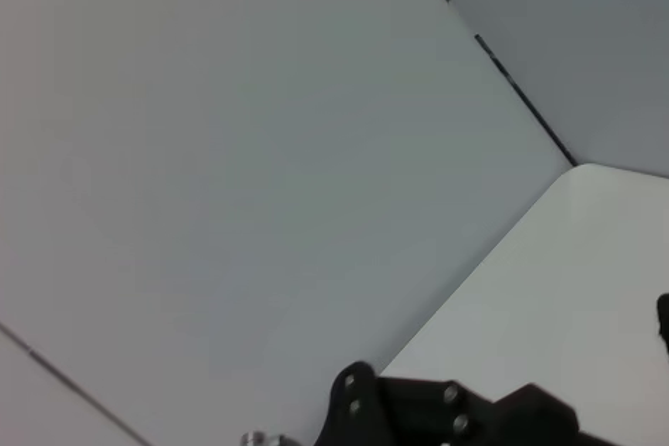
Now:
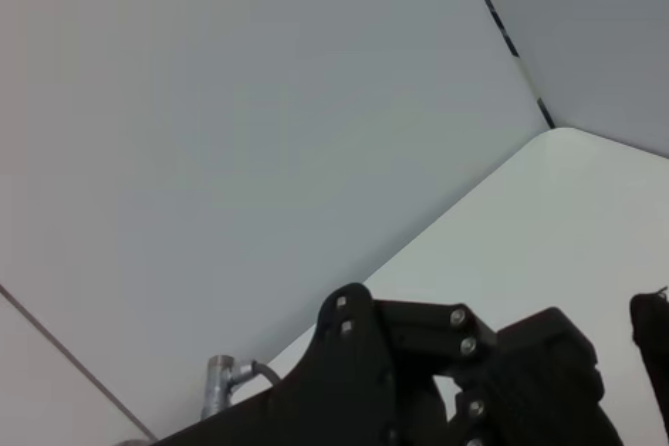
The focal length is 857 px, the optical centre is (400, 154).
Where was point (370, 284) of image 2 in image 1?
[418, 341]
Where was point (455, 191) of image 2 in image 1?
[489, 239]
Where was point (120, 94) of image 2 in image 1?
[161, 193]
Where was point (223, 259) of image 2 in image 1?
[276, 334]
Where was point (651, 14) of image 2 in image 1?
[635, 51]
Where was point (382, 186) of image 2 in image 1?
[418, 245]
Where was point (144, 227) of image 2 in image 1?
[199, 314]
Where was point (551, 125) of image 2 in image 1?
[573, 163]
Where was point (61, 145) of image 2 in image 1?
[114, 247]
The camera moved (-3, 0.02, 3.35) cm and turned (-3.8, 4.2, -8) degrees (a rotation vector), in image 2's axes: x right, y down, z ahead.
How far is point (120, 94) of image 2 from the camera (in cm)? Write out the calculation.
Same point in image 1: (161, 193)
Lens distortion: small
Corrected for the turn = (161, 193) rotated by (3.8, -4.2, 8) degrees = (93, 98)
Disparity in x = 93 - 120 = -27 px
Pixels from centre = 93 - 400 = -307 px
Depth = (focal length * move right - pixels from centre * move ahead) / disparity = (857 * (-3) - (-307) * 3.35) / (-27) = (-2571 - (-1028.45)) / (-27) = -1542.55 / (-27) = 57.1 cm
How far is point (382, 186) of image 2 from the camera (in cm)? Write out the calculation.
Same point in image 1: (418, 245)
Lens distortion: small
Corrected for the turn = (418, 245) rotated by (3.8, -4.2, 8) degrees = (347, 185)
Disparity in x = 347 - 382 = -35 px
Pixels from centre = 347 - 400 = -53 px
Depth = (focal length * move right - pixels from centre * move ahead) / disparity = (857 * (-3) - (-53) * 3.35) / (-35) = (-2571 - (-177.55)) / (-35) = -2393.45 / (-35) = 68.4 cm
